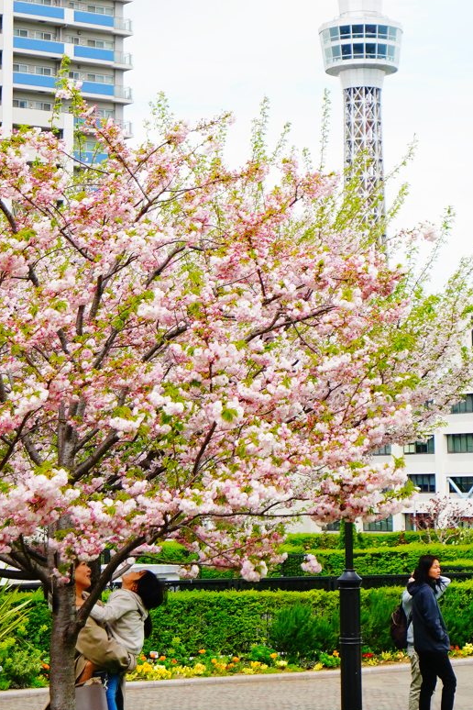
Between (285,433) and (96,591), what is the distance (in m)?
1.58

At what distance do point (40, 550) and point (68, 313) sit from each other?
6.06 feet

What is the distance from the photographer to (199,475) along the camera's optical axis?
669 centimetres

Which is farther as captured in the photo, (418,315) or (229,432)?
(418,315)

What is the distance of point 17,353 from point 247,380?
1.60m

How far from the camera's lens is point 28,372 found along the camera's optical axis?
7629mm

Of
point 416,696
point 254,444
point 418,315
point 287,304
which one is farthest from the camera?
point 418,315

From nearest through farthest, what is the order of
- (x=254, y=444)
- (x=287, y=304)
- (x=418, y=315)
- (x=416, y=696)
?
(x=254, y=444)
(x=287, y=304)
(x=416, y=696)
(x=418, y=315)

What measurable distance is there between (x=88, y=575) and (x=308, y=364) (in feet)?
7.29

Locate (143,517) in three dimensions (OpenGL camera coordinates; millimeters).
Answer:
(-566, -990, -6459)

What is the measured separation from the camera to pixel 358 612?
37.3 feet

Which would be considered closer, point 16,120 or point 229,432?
point 229,432

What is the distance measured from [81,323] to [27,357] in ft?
2.17

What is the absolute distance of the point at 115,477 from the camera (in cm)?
780

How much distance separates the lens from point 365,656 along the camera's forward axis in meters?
17.2

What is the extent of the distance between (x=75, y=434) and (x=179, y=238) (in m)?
1.80

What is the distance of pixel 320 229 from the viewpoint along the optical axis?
1628 centimetres

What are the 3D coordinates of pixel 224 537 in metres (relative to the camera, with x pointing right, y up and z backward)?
(-0.08, -1.24, -7.19)

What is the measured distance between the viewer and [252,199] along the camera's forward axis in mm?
14332

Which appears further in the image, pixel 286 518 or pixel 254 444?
pixel 286 518

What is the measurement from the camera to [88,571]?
760 centimetres

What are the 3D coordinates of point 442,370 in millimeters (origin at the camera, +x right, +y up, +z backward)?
(3489, -256, -18002)

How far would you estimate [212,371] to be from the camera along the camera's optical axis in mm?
6638
